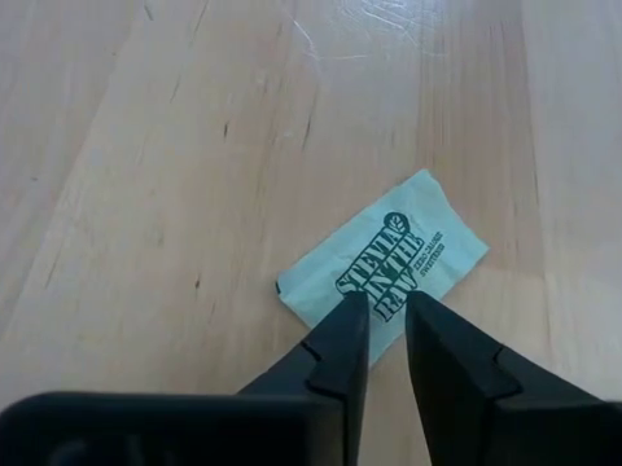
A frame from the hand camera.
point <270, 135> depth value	4.4 inches
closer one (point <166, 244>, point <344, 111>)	Point <166, 244>
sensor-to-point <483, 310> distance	4.3 inches
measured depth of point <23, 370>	3.3 inches
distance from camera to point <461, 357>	2.6 inches
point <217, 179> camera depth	4.2 inches
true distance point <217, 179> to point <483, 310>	3.1 inches
